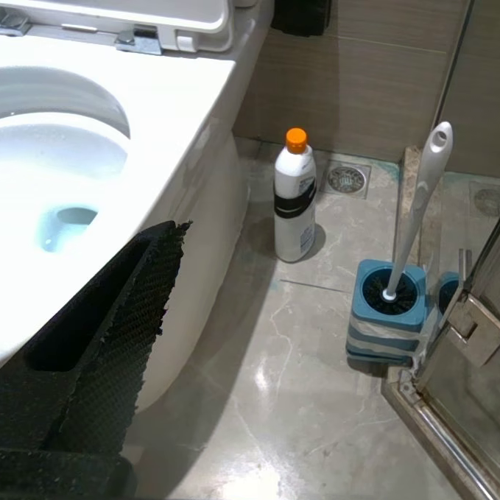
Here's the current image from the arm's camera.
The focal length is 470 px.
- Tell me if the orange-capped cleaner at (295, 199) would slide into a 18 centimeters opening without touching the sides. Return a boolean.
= True
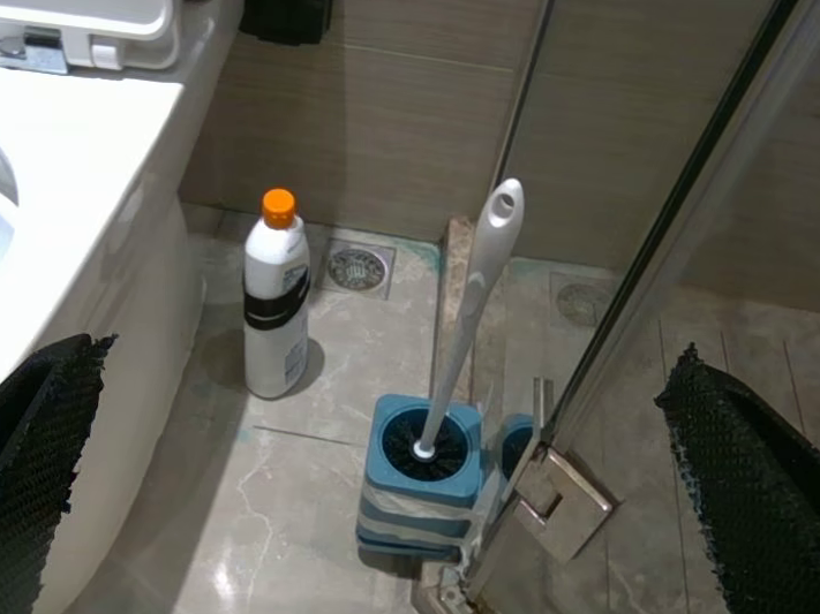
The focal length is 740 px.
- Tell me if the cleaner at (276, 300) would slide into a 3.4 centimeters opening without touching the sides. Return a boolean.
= False
